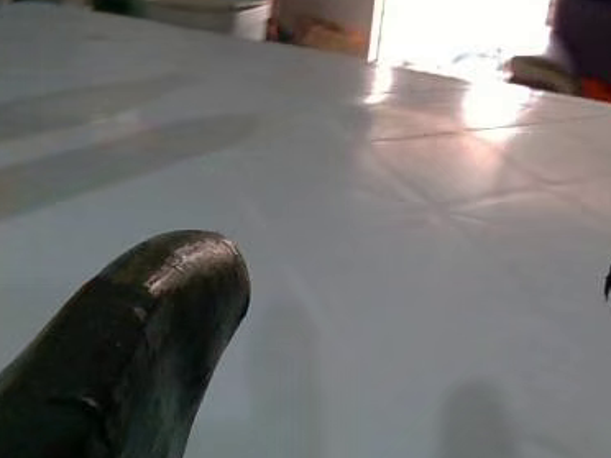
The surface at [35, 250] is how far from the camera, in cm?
33.3 centimeters
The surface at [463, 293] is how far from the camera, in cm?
31.9 centimeters
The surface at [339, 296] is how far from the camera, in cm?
30.7 centimeters
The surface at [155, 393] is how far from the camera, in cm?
7.3 centimeters
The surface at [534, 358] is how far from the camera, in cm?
27.0 centimeters
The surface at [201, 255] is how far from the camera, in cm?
9.5 centimeters
